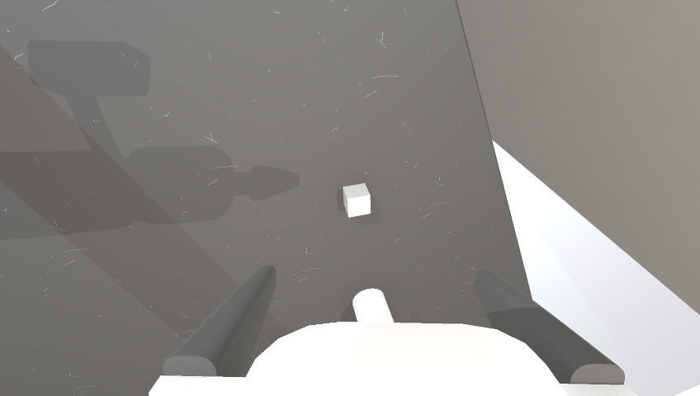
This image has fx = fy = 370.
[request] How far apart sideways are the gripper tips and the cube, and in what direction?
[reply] 0.2 inches to the left or so.
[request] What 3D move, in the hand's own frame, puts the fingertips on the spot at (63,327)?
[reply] 12.0 inches to the left, 6.2 inches down and 7.5 inches forward to reach the spot at (63,327).
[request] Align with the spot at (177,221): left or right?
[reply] Left, that's it.
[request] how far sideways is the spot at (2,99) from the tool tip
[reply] Best guess: 9.7 inches to the left.
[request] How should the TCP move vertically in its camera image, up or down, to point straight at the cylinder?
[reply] Shift down.
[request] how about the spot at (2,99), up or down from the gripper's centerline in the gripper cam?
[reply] Up, in its own frame.
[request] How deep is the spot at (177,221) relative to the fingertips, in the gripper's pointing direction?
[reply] About 7.1 inches along the axis.
